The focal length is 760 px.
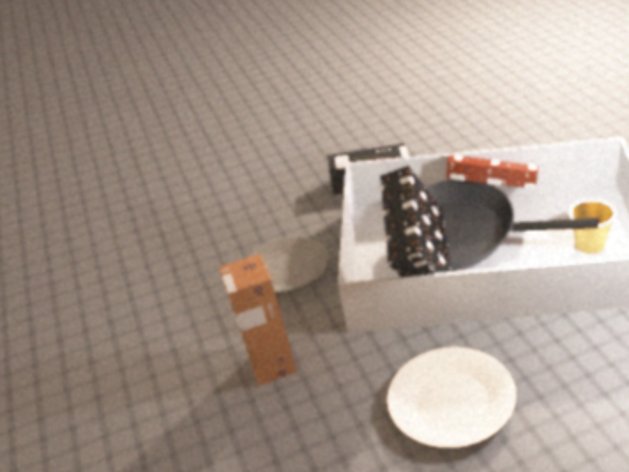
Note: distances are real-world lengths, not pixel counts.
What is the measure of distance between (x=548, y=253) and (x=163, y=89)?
136.4 cm

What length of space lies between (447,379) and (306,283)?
0.373m

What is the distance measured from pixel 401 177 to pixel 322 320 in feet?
1.029

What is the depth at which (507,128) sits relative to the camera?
6.273 feet

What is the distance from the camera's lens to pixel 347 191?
5.193 feet

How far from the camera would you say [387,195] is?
1.380 m

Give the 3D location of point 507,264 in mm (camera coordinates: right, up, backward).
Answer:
(385, -56, -1493)

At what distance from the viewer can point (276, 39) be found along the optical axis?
257.5cm

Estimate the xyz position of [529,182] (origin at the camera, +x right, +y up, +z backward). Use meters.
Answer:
(0.443, 0.111, -1.544)

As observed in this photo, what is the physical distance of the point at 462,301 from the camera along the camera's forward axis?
1.360 m

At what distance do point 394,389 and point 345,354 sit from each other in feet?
0.475

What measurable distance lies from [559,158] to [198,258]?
807mm

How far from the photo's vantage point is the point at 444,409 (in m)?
1.236

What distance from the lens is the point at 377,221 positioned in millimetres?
1681

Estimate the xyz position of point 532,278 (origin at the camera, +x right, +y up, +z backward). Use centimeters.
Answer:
(38.5, -7.5, -131.6)

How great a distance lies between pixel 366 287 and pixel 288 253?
1.064 feet

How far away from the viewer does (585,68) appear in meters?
2.106

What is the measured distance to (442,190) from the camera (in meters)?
1.616
